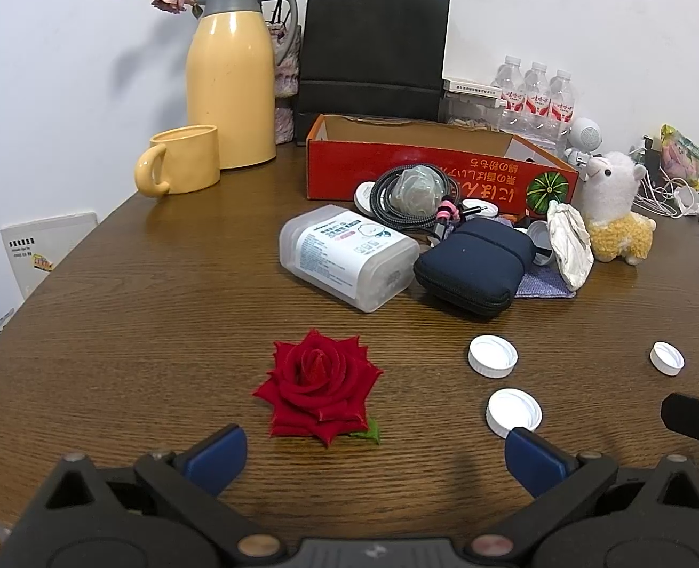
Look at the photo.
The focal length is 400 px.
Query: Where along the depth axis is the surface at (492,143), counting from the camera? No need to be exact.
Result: Estimated at 62 cm.
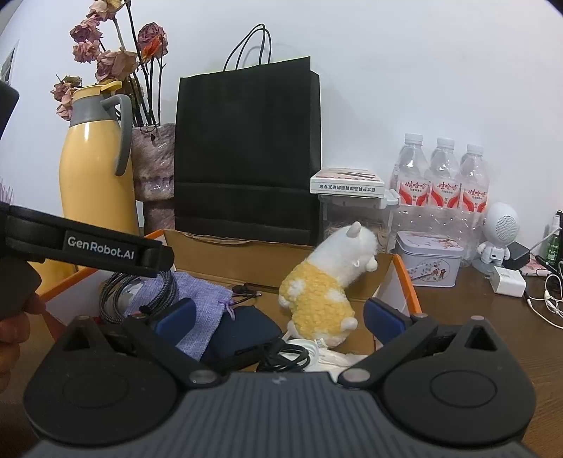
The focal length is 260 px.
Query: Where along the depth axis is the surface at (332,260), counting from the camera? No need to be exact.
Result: Estimated at 26 cm.
